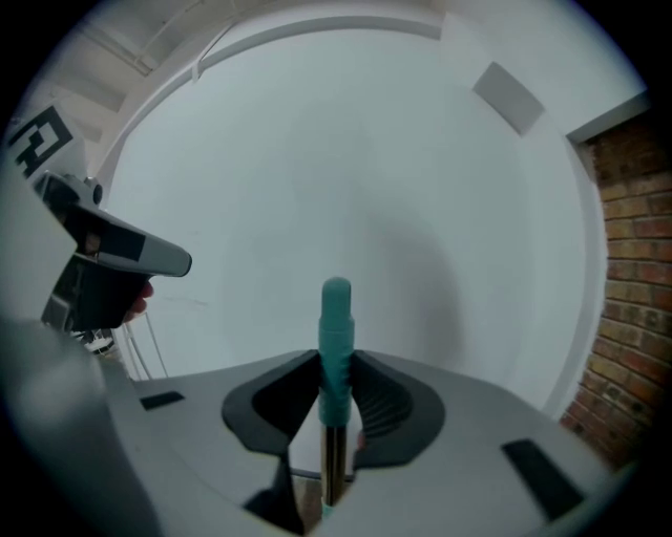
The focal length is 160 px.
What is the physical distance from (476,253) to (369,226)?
257 mm

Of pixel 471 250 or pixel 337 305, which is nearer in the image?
pixel 337 305

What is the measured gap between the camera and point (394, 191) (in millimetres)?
303

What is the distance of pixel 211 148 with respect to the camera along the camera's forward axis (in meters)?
0.34

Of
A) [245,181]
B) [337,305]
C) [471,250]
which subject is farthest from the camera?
[245,181]

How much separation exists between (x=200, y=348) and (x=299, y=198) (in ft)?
1.82

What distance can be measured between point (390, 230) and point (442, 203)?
13.8 centimetres

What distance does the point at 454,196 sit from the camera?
28.9cm

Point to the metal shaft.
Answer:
(333, 463)

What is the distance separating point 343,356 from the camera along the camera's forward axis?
9.8 centimetres

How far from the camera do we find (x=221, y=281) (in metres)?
0.36

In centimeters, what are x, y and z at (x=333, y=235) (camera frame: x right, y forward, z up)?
(-0.8, 32.2, 7.1)

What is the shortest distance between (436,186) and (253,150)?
45.4 centimetres

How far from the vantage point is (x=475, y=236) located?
289 millimetres

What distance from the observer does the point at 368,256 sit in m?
0.32

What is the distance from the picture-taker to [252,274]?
0.35 meters

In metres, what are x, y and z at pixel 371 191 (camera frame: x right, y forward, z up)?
(0.072, 0.308, 0.165)
